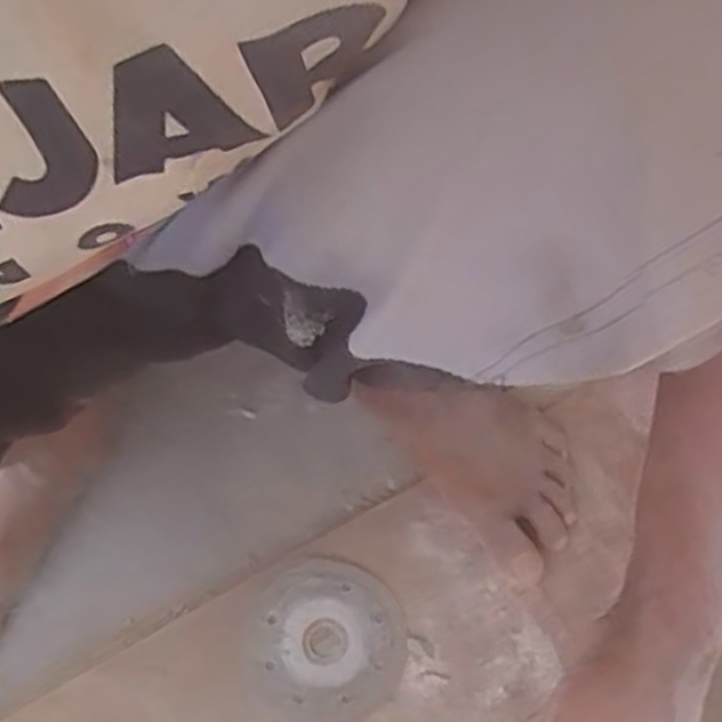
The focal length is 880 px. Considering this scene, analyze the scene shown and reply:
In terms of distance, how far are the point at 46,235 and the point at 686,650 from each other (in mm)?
257

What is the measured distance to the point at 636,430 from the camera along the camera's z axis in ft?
2.032

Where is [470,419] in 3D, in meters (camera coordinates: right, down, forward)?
(0.075, 0.041, 0.596)

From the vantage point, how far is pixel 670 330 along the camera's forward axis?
0.201 meters

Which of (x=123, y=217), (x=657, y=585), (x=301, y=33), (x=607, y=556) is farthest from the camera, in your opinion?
(x=607, y=556)

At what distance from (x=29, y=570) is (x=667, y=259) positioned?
519 mm

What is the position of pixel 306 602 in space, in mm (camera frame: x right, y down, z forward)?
(-35, 159, 568)

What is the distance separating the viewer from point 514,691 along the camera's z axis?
0.542m

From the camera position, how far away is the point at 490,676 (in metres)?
0.546

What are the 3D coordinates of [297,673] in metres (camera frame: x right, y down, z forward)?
(-0.040, 0.200, 0.551)

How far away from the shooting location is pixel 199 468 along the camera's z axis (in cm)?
62.3

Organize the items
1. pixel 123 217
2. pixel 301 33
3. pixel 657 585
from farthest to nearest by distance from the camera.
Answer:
pixel 657 585
pixel 123 217
pixel 301 33

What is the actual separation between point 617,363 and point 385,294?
0.072 meters

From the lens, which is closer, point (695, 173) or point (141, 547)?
point (695, 173)

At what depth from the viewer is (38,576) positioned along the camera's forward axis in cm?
58.9

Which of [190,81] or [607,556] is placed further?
[607,556]

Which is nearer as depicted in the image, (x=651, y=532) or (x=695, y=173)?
(x=695, y=173)

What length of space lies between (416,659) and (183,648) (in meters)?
0.151

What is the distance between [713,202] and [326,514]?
45.7 centimetres

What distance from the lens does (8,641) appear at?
0.579 metres

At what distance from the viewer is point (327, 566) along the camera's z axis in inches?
22.85

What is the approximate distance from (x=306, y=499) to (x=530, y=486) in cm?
15.6

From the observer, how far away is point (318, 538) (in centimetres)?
59.6
